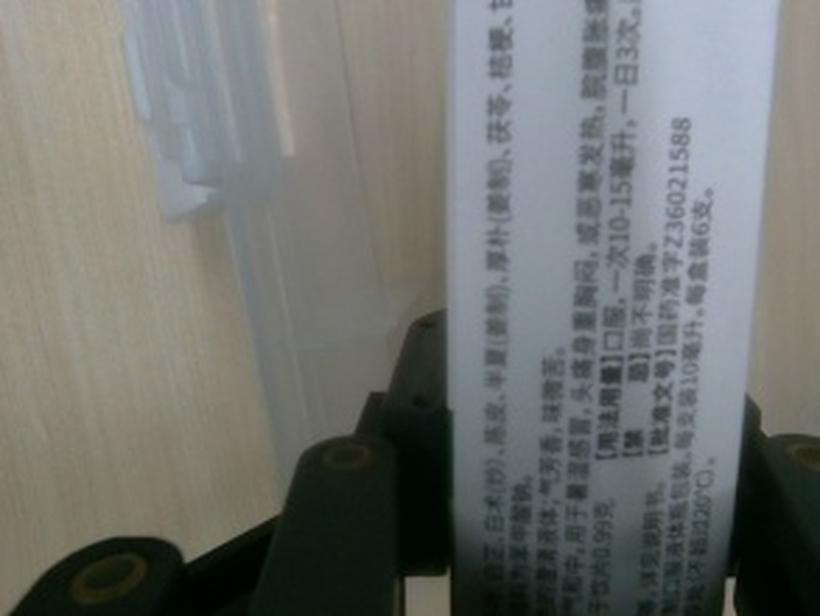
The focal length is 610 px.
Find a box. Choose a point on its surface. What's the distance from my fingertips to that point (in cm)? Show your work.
Where the fingertips would meet: at (534, 351), depth ≈ 11.2 cm
Box: at (603, 287), depth ≈ 6.3 cm
Ahead = object depth − fingertip depth = 6.3 − 11.2 = -4.9 cm
Right of the fingertips ≈ 0.3 cm
Down from the fingertips ≈ -1.0 cm
Total distance = √(ahead² + right² + down²) = √((-4.9)² + 0.3² + (-1.0)²) = 5.0 cm
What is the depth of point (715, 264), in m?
0.064
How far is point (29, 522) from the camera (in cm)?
22.0
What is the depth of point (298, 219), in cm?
20.3
